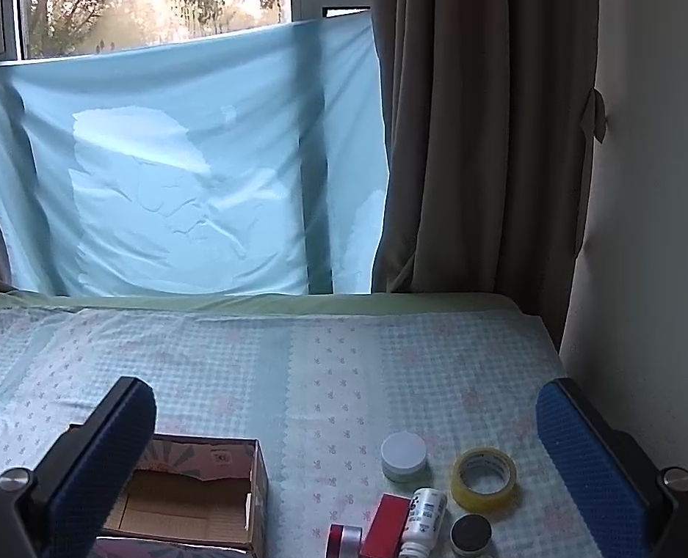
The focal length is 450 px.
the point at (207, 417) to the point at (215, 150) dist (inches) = 27.9
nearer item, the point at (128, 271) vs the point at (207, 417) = point at (207, 417)
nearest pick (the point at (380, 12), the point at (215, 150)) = point at (380, 12)
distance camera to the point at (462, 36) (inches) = 30.2
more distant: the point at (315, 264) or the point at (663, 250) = point at (315, 264)
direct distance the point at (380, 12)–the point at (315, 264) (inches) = 28.7
